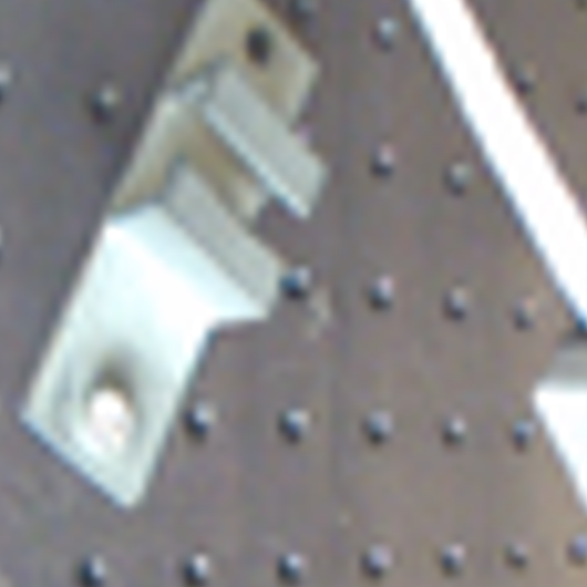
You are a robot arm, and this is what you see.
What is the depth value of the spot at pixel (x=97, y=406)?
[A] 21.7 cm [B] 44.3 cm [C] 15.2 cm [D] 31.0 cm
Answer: A
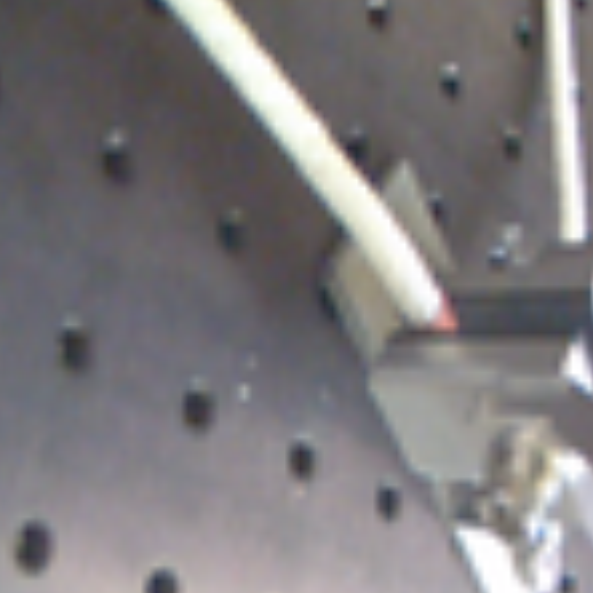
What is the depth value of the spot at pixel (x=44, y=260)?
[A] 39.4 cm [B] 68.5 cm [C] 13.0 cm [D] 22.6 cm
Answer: C
